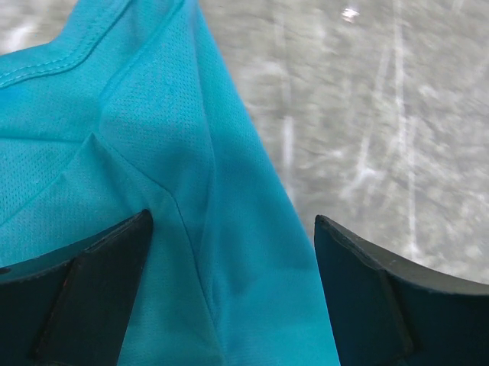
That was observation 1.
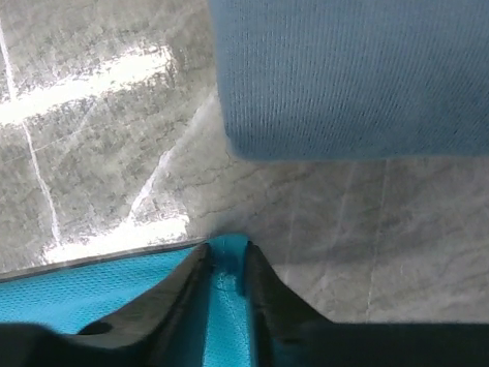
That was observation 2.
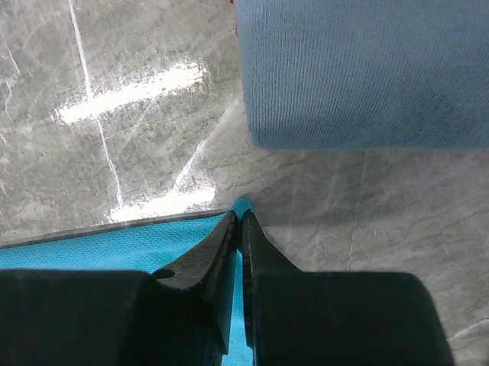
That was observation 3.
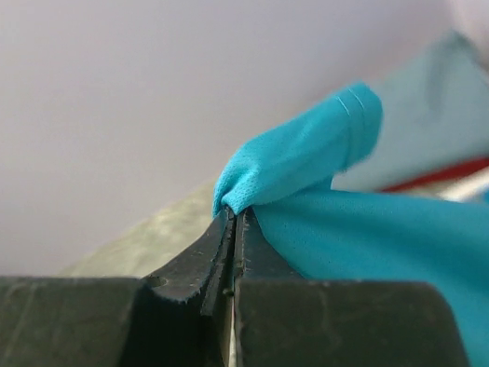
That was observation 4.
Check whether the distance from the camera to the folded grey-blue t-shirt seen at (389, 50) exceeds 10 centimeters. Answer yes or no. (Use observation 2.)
no
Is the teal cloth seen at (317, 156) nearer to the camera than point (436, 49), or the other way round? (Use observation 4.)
the teal cloth seen at (317, 156)
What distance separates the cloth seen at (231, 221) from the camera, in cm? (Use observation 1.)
approx. 16.9 centimeters
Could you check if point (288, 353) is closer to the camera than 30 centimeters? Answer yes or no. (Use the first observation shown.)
yes
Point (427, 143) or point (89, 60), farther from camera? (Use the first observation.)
point (427, 143)
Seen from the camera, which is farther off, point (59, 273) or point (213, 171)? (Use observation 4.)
point (59, 273)
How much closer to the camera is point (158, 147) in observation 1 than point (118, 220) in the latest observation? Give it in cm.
74.4 centimeters
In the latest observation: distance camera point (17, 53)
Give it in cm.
approx. 57.6 centimeters
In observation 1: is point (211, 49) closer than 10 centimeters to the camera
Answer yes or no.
no
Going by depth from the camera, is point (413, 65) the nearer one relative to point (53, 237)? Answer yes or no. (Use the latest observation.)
yes
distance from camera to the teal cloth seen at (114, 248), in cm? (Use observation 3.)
approx. 16.2 centimeters
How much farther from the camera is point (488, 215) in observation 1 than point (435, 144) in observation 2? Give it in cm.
18.3 centimeters
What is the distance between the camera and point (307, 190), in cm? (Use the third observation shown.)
approx. 14.3 centimeters
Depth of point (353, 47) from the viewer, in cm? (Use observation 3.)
approx. 6.3 centimeters
